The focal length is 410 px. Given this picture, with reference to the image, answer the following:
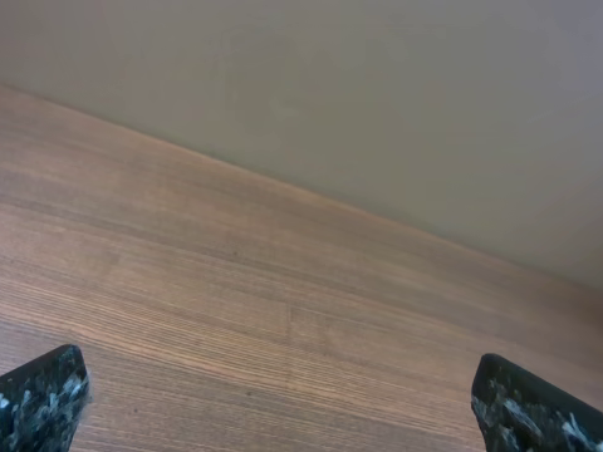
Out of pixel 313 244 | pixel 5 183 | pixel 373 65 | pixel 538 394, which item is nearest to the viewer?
pixel 538 394

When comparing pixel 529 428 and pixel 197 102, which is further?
pixel 197 102

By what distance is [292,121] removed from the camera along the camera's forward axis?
0.599 m

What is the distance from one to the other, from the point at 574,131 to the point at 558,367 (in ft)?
1.145

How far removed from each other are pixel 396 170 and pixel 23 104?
20.99 inches

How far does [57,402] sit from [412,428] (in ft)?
1.006

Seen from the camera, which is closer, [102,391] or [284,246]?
[102,391]

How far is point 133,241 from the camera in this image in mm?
381

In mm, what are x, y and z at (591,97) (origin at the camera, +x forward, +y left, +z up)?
(592, -412, 184)

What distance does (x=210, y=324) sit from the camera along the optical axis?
13.10 inches

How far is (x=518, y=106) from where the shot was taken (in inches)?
23.41

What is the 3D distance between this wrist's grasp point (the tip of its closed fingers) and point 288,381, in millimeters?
237

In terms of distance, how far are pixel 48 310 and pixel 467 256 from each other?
58.7 centimetres

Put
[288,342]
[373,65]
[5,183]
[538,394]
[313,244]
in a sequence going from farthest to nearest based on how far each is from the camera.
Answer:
1. [373,65]
2. [313,244]
3. [5,183]
4. [288,342]
5. [538,394]

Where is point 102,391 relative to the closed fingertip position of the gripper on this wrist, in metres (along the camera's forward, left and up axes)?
(0.156, 0.121, -0.070)

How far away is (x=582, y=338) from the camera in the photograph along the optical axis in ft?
1.894

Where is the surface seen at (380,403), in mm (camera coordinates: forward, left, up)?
(334, -64, -145)

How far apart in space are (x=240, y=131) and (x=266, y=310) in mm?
323

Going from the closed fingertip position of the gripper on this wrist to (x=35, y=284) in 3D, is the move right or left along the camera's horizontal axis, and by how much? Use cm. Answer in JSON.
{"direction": "left", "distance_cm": 19.5}

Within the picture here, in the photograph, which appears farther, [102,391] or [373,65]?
[373,65]

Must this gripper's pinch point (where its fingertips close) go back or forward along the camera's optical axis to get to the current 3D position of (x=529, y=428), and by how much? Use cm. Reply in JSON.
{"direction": "back", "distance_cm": 1.8}

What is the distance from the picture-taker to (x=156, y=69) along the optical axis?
557mm

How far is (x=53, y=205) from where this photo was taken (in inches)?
14.86

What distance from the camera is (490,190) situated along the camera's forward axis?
661 mm

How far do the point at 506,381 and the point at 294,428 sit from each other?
23.2 cm

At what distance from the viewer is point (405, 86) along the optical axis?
577mm

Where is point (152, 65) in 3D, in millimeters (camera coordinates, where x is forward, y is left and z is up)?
(554, 207, 222)
